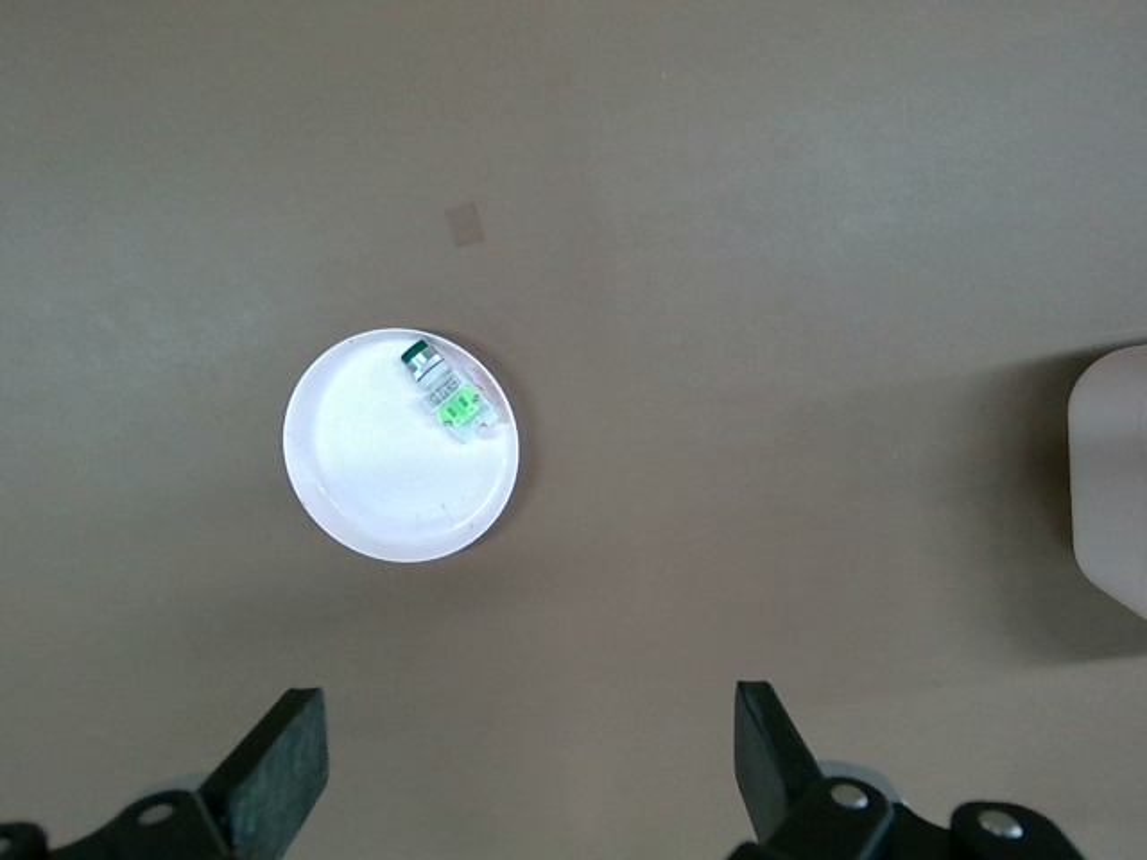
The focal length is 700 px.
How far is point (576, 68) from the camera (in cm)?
50.2
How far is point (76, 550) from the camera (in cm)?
58.0
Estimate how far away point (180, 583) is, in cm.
58.2
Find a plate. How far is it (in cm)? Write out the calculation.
Position in the image: (400, 491)
Edges: (316, 361), (484, 529)
Span in pixels = √((484 − 316)² + (529 − 361)²) = 238 px
Real span ≈ 18.4 cm
Depth = focal length × real span / span in pixels = 700 × 18.4 / 238 = 54.1 cm
